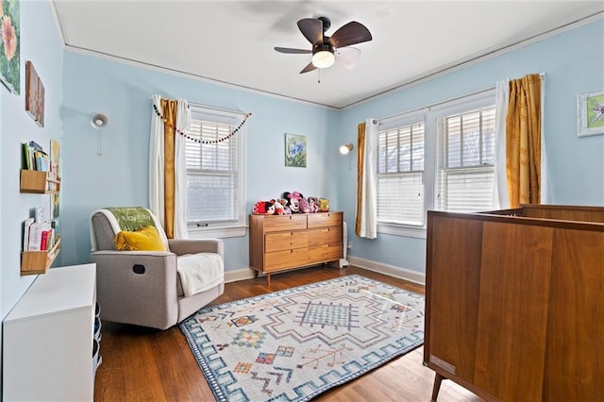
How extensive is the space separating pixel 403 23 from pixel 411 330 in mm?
2468

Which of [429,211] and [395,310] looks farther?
[395,310]

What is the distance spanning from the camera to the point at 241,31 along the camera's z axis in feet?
8.07

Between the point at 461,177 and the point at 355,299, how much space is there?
5.81 feet

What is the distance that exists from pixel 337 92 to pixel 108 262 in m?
3.29

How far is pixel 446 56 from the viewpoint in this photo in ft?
9.56

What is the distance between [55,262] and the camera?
101 inches

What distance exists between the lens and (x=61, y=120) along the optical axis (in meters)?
2.69

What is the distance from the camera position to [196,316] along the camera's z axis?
99.7 inches

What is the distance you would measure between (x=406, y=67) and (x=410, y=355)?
282 centimetres

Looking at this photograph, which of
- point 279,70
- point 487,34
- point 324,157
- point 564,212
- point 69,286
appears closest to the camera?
point 69,286

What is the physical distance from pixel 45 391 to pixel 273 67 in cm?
306

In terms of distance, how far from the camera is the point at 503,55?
2.79 meters

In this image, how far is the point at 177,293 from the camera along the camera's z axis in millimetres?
2256

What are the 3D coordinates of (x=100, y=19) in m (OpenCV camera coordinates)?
(-1.61, -1.45, 2.30)

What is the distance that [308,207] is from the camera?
13.0 feet

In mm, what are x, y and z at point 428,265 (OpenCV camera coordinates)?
(706, 360, 1604)

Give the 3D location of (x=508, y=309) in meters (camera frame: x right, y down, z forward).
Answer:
(0.89, 0.47, 1.25)

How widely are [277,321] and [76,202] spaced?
7.34ft

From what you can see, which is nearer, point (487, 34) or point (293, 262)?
point (487, 34)

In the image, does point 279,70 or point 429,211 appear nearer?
point 429,211

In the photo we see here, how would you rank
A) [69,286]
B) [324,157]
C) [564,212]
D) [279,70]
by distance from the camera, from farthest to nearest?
[324,157]
[279,70]
[564,212]
[69,286]

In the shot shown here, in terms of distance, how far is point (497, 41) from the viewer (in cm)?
265
